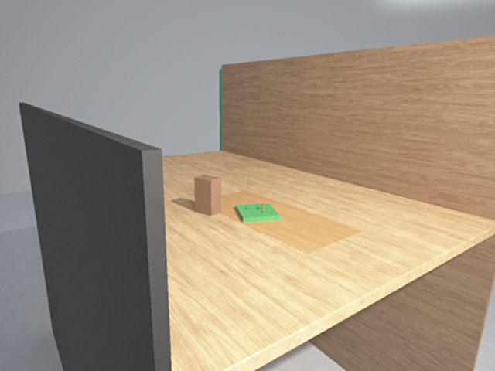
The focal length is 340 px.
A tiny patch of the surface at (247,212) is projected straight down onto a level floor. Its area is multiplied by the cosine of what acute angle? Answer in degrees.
2
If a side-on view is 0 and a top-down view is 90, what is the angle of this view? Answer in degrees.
15
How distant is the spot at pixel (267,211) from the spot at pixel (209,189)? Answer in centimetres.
19
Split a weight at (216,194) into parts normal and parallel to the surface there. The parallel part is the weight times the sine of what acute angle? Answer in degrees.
90
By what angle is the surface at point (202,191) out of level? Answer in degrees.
90
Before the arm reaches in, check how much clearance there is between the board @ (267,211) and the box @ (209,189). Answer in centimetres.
5
